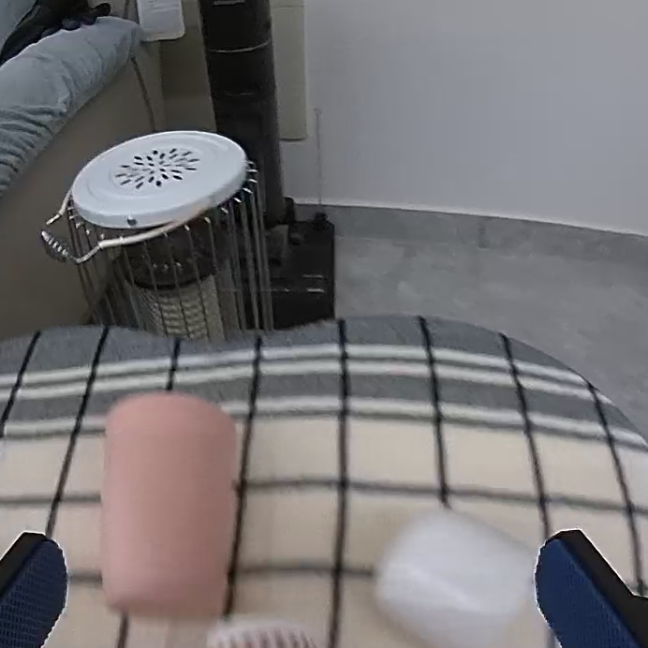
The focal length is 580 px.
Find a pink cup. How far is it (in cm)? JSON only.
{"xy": [169, 504], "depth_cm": 26.4}
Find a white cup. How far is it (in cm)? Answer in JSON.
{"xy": [457, 597], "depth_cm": 22.9}
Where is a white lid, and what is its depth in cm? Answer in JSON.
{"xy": [160, 179], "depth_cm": 52.0}
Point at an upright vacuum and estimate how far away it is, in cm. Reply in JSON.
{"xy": [237, 12], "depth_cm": 72.0}
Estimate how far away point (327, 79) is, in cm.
104.3
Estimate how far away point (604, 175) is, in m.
1.10
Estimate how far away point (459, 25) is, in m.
0.92
